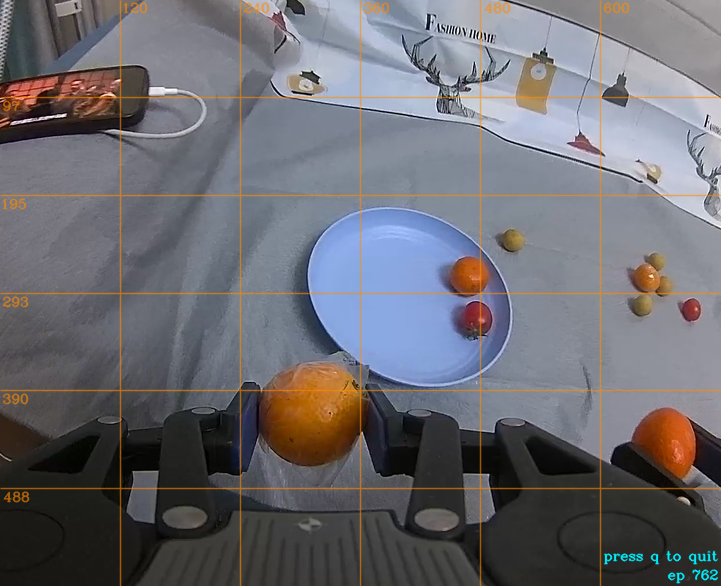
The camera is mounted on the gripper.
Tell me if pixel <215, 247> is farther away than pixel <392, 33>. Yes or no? no
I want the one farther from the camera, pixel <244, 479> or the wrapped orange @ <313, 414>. pixel <244, 479>
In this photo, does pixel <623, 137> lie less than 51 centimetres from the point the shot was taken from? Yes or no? no
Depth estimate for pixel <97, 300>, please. ~23.2 centimetres
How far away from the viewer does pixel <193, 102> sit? ~28.8 centimetres
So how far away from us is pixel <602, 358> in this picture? ~41.5 centimetres
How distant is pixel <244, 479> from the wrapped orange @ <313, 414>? ~21.6 centimetres
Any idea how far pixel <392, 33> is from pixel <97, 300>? ~60.9 centimetres
